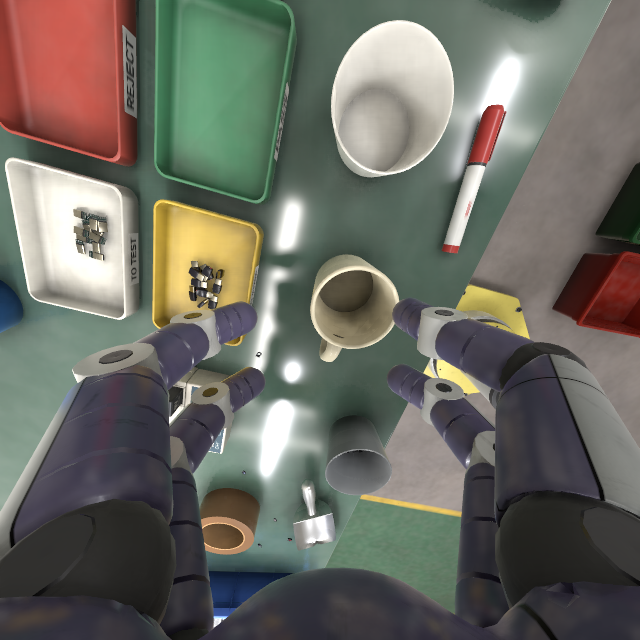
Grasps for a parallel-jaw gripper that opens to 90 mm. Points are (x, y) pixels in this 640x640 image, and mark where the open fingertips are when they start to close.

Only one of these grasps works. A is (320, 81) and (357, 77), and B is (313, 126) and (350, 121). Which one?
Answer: B

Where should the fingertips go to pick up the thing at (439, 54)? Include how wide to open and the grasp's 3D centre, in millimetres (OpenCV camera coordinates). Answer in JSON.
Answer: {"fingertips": [[395, 97], [421, 18]], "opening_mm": 50, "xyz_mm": [71, -210, 197]}

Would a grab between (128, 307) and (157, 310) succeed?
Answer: No

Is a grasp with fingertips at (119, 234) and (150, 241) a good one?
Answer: Yes

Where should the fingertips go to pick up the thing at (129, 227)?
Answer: [[119, 239], [151, 245]]

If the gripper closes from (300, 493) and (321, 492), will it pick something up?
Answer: Yes

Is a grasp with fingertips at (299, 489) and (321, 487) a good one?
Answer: Yes

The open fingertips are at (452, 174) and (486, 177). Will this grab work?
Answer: Yes

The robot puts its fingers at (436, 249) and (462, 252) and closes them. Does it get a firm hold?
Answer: No

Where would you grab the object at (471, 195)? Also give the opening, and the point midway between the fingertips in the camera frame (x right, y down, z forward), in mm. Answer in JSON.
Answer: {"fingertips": [[449, 183], [483, 188]], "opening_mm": 38, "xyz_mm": [158, -144, 262]}

